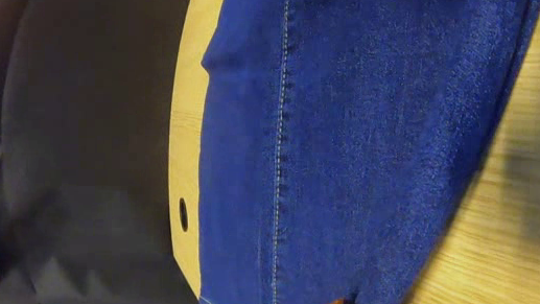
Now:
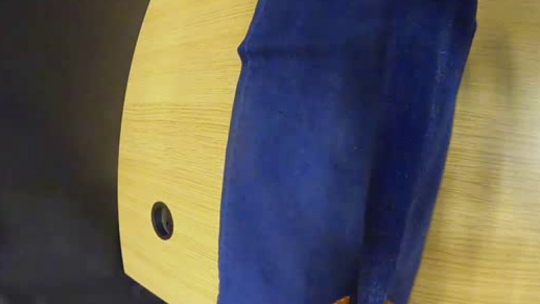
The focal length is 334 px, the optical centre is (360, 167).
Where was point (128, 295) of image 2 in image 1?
[173, 273]
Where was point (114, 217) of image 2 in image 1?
[165, 207]
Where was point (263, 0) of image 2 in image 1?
[223, 9]
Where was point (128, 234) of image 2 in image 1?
[173, 222]
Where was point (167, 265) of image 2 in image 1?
[186, 254]
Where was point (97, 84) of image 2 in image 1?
[145, 92]
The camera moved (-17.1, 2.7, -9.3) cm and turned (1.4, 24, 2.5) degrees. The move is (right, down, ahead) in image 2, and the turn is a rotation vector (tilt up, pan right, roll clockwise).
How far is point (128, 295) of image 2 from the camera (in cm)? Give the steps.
Match in image 1: (173, 273)
Lens distortion: too large to triangulate
Depth by eye ≈ 50.1 cm
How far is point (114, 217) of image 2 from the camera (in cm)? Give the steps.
Match in image 1: (165, 207)
Lens distortion: too large to triangulate
Depth by eye ≈ 49.3 cm
